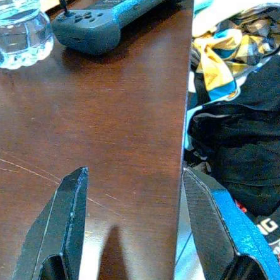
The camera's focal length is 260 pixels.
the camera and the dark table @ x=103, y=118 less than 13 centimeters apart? no
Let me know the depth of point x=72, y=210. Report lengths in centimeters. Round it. 8 centimeters
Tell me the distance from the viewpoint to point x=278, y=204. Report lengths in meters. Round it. 0.38 meters
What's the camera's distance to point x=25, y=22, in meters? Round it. 0.23 meters
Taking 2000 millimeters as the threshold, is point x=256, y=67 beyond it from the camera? no
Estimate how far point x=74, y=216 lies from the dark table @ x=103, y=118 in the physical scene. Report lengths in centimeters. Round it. 12 centimeters
